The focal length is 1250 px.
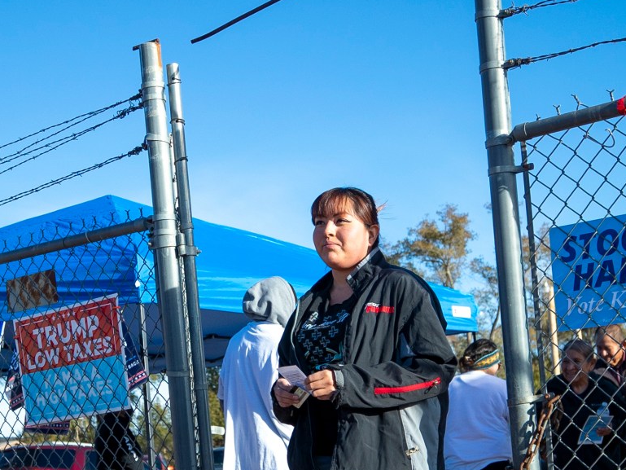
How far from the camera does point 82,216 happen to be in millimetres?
11217

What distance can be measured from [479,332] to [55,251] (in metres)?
8.98

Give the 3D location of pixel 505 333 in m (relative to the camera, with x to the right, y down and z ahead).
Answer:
(0.57, 0.29, 3.68)

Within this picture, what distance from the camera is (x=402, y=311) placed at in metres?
4.00

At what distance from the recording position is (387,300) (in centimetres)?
402

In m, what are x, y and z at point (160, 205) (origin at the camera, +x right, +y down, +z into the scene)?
(-0.57, -0.10, 4.67)

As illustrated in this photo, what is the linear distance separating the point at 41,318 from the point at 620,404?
2.53 meters

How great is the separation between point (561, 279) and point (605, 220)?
0.73 ft

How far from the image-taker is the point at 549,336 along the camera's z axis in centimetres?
387

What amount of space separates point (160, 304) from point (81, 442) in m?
1.76

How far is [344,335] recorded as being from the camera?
13.2 ft

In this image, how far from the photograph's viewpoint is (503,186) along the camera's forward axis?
375cm

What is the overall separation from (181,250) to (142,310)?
2.07 ft

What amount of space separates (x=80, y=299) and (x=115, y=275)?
231cm

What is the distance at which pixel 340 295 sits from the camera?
418 cm

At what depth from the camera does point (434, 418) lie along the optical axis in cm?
398

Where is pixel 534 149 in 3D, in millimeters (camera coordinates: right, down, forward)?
(659, -248, 3773)

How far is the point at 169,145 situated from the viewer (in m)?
4.71
